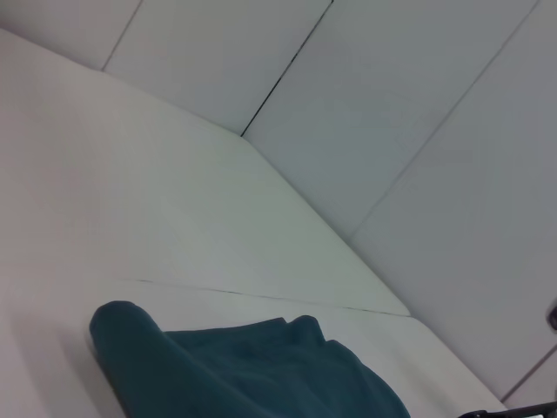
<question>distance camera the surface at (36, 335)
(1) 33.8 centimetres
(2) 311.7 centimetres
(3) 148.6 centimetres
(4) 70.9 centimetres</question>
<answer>1</answer>
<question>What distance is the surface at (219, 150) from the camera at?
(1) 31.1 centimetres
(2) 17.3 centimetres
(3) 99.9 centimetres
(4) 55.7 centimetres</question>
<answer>3</answer>
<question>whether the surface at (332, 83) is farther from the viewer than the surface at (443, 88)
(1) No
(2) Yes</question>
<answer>2</answer>
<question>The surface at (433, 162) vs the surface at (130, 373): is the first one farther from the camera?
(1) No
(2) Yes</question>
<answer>2</answer>
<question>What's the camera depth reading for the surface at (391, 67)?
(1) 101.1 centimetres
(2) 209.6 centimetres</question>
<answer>1</answer>
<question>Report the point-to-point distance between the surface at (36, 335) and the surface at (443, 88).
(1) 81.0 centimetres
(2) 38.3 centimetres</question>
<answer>1</answer>
